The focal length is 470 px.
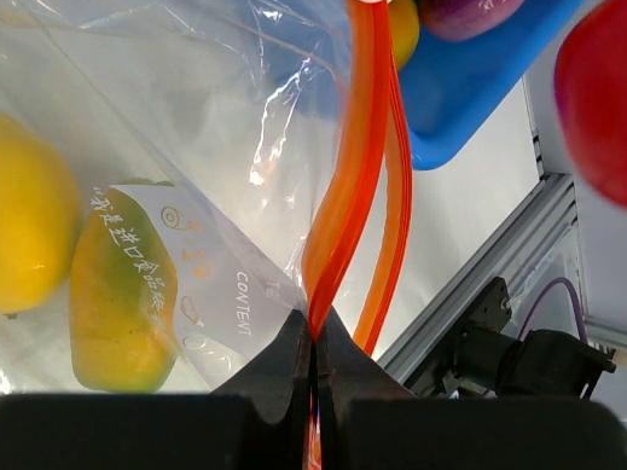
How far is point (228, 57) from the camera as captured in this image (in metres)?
0.306

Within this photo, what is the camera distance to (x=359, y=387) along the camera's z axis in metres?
0.081

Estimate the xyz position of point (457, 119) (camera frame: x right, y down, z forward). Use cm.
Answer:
(8.7, -7.0, 28.5)

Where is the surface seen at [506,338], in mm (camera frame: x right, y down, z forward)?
(208, 112, 498)

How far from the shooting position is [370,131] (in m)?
0.126

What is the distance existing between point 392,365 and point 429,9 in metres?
0.324

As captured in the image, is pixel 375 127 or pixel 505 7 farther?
pixel 505 7

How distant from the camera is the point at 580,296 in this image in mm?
761

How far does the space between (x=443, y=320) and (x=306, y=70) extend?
313 millimetres

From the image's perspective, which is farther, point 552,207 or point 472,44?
point 552,207

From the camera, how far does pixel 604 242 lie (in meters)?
0.686

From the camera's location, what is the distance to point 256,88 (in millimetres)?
318

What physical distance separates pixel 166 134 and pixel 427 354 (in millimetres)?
346

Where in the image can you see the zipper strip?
(350, 163)

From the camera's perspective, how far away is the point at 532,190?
2.030 ft

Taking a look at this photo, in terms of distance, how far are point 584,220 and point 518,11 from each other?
0.458 metres

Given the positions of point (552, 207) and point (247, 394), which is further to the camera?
point (552, 207)

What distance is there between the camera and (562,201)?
65.0cm
